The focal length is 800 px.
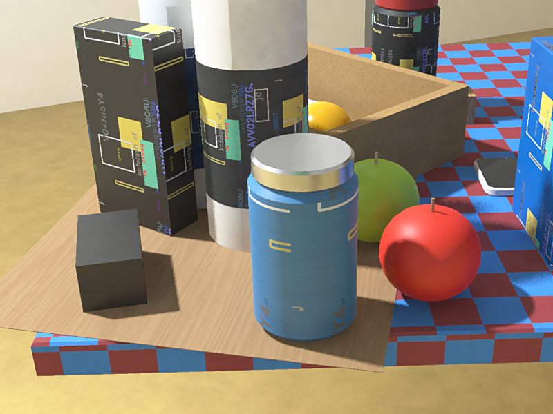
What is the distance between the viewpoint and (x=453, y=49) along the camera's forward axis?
1.173 m

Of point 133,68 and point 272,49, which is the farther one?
point 133,68

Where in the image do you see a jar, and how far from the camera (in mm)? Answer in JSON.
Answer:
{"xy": [303, 235], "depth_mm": 507}

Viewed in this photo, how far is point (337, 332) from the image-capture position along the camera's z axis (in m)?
0.549

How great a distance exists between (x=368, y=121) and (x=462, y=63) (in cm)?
45.1

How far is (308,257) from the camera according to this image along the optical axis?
0.515m

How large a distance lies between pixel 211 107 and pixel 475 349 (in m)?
0.266

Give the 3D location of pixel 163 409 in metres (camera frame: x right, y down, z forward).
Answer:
(-0.206, 0.370, 1.468)

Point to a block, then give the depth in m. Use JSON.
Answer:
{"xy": [110, 261], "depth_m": 0.580}

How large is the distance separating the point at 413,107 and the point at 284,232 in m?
0.288

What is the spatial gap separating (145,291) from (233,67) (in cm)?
17.8

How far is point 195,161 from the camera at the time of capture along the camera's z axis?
0.715 metres

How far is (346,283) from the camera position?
538 millimetres

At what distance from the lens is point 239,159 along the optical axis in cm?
62.7

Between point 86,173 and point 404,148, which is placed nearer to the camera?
point 404,148

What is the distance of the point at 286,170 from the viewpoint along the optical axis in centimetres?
49.4

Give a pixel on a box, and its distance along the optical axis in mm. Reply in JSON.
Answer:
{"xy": [138, 120], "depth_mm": 657}

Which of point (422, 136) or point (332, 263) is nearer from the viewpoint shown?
point (332, 263)

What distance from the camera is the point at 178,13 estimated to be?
2.151ft

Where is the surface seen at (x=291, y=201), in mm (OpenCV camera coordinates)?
(9, -4, 499)
